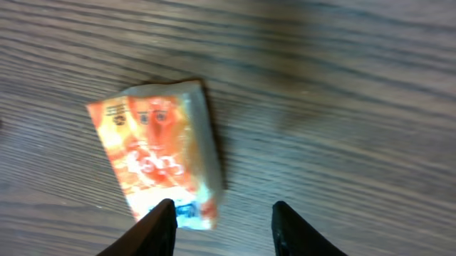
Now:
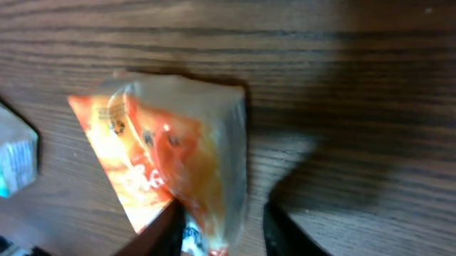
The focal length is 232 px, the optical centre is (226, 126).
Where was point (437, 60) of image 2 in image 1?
[308, 114]
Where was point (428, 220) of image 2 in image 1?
[303, 198]
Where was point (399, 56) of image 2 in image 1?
[294, 109]
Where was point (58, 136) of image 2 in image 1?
[26, 128]
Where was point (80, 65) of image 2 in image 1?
[84, 74]
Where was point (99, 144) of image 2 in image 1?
[109, 136]
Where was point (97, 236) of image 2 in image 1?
[28, 235]
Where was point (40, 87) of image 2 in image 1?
[27, 82]
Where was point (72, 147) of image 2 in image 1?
[39, 139]
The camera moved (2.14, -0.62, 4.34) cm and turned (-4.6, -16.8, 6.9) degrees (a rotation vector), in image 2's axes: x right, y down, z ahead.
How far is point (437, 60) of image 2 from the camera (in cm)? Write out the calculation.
Match in image 1: (308, 114)
Lens distortion: small
With the camera's turn undone = (308, 114) rotated by (4.6, 16.8, -6.9) degrees = (394, 75)
Shift in x = 394 - 437 = -43 px
Pixels from centre = 394 - 226 = 168 px
Depth = (focal length * move right - pixels from centre * move ahead) / shift = (232 * 2.14 - 168 * 4.34) / (-43) = (496.48 - 729.12) / (-43) = -232.64 / (-43) = 5.4 cm
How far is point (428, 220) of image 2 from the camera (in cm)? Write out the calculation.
Match in image 1: (303, 198)
Lens distortion: small
With the camera's turn undone = (303, 198) rotated by (4.6, 16.8, -6.9) degrees = (395, 172)
Shift in y = 172 - 220 = -48 px
Pixels from centre = 172 - 126 = 46 px
Depth = (focal length * move down - pixels from centre * move ahead) / shift = (232 * (-0.62) - 46 * 4.34) / (-48) = (-143.84 - 199.64) / (-48) = -343.48 / (-48) = 7.2 cm
